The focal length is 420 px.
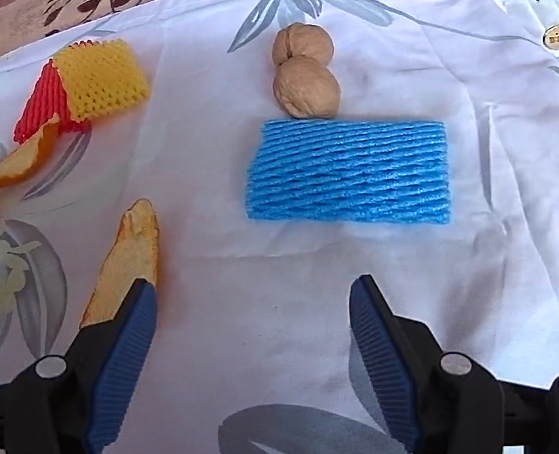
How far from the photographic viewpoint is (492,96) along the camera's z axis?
0.189m

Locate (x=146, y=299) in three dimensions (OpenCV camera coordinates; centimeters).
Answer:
(-3.6, 2.0, 10.8)

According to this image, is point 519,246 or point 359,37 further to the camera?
point 359,37

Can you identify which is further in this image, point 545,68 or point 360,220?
point 545,68

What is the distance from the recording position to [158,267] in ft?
0.594

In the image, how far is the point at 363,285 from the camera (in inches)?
4.42

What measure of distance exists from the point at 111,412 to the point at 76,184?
182mm

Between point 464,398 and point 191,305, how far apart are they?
120mm

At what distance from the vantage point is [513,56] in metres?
0.207

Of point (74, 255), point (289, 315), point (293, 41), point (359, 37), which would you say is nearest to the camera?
point (289, 315)

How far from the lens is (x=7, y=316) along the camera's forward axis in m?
0.177

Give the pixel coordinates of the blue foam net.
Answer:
[348,172]

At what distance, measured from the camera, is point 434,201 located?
0.159 metres

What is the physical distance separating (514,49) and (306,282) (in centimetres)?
19.2

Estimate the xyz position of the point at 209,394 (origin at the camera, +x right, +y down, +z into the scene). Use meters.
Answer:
(-0.025, 0.062, 0.144)

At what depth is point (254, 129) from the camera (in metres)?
0.218

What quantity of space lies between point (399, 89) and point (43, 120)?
0.227 metres

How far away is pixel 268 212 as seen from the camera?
0.582 feet
